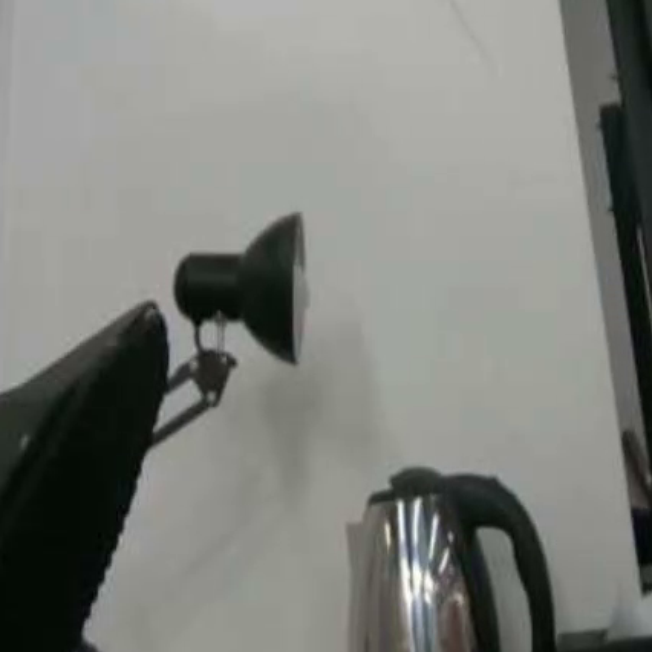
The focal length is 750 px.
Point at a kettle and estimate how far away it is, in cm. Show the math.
Position in the image: (440, 623)
Endpoints: (347, 621), (553, 618)
Size in pixels = sqrt((553 - 347)^2 + (621 - 618)^2) = 206 px
Real size: about 19.9 cm
Distance from the camera = focal length * real size / size in pixels = 750 * 19.9 / 206 = 72.5 cm
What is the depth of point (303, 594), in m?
0.845
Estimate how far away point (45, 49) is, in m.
1.025
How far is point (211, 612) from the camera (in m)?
0.880
